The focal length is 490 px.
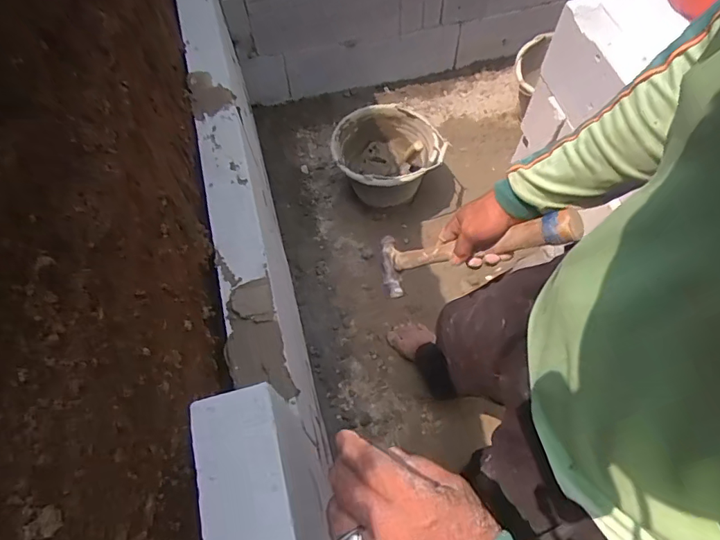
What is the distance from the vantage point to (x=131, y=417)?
424 mm

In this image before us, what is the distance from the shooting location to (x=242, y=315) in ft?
2.287

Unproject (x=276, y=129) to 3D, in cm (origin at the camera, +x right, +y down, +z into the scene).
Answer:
(-26.7, -44.8, 156.4)

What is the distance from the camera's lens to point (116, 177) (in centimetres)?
49.9

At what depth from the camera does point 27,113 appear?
15.97 inches

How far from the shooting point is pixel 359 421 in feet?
3.989

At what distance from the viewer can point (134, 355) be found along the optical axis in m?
0.463

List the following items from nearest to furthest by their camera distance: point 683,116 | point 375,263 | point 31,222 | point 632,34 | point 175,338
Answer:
point 683,116, point 31,222, point 175,338, point 632,34, point 375,263

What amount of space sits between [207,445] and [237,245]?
367mm

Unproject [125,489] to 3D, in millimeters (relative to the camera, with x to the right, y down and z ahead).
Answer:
(-182, 170, 386)

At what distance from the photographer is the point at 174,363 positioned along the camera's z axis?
54.3 cm

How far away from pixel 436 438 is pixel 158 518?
86.3 cm

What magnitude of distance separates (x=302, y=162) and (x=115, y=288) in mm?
1182

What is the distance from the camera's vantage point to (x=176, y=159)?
0.713m

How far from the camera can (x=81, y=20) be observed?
0.511 m

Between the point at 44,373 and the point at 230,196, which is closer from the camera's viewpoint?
the point at 44,373

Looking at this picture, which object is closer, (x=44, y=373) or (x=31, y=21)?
(x=44, y=373)

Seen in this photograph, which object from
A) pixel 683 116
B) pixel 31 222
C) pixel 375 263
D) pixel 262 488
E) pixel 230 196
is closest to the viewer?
pixel 683 116

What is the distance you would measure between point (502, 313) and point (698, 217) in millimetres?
383

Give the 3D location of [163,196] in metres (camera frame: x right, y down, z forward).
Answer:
(-0.243, -0.092, 0.615)

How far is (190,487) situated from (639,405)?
0.427 m

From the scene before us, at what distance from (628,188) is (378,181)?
33.07 inches

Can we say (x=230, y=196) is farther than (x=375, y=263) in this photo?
No
